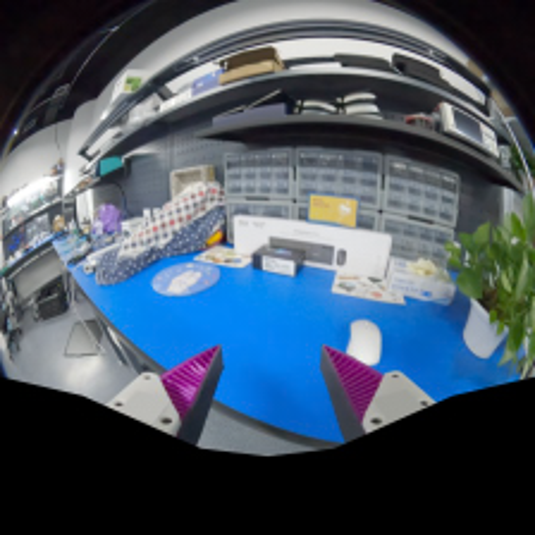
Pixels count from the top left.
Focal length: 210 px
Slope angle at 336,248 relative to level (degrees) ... 89
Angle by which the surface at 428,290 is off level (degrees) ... 90
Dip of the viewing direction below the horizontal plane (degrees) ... 25
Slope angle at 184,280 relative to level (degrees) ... 1
